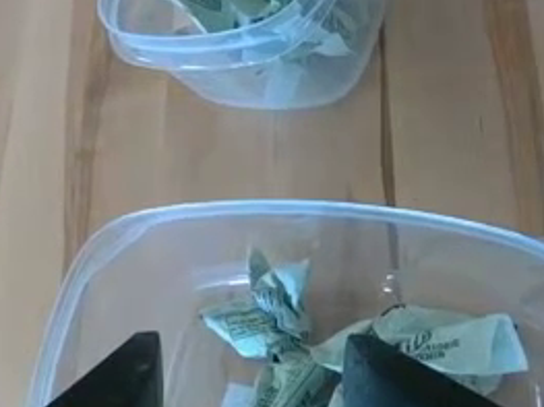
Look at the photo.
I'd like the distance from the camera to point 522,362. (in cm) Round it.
16
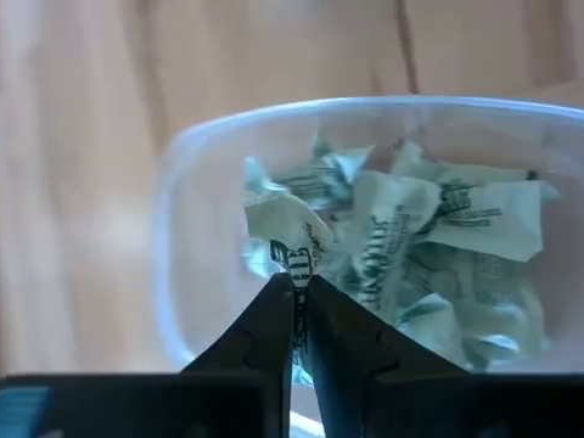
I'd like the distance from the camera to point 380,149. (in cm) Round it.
15
